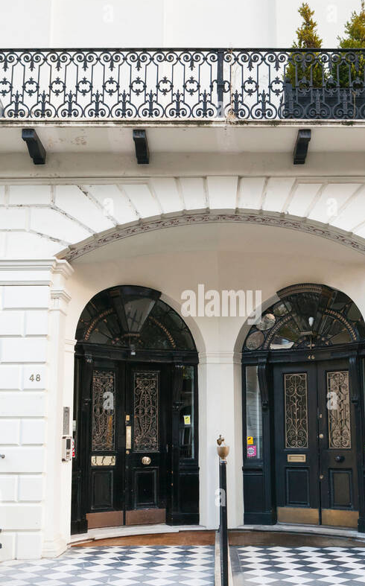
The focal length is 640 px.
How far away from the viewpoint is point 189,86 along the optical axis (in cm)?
948

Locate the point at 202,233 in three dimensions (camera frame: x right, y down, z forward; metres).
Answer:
(0.32, -0.94, 10.21)

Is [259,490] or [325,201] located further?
[259,490]

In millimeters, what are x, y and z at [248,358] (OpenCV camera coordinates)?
(1197, 1190, 11415)

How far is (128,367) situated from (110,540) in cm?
296

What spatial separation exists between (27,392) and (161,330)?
3369 mm

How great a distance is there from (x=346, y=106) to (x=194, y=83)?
7.21 feet

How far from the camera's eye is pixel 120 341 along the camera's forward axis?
36.7 feet

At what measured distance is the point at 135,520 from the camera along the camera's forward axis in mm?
10855

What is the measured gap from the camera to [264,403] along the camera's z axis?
1121 centimetres

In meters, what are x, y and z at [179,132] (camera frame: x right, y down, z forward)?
(-0.02, -2.15, 8.75)

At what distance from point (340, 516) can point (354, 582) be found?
3.64 m

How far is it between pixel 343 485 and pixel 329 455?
55 cm

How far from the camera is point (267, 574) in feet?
23.6

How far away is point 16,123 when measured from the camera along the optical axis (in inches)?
341

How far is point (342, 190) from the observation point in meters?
9.06

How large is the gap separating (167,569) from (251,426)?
4.14m

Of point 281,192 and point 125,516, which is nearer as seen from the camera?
point 281,192

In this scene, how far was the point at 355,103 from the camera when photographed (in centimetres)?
877

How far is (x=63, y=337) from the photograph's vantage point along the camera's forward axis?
958 centimetres

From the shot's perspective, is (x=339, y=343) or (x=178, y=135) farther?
(x=339, y=343)
